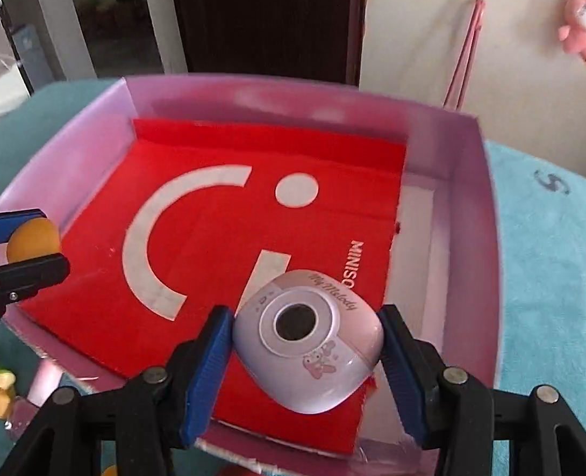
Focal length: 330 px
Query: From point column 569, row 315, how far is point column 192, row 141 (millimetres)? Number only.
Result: 345
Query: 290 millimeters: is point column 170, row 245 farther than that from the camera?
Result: no
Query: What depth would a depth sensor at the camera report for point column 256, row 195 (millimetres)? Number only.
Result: 250
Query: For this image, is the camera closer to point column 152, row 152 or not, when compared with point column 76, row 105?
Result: yes
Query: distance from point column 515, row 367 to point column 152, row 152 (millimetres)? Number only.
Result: 344
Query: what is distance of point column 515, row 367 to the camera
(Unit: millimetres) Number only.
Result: 158
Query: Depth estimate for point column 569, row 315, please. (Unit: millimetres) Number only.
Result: 171
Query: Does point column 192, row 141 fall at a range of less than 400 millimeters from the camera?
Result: yes
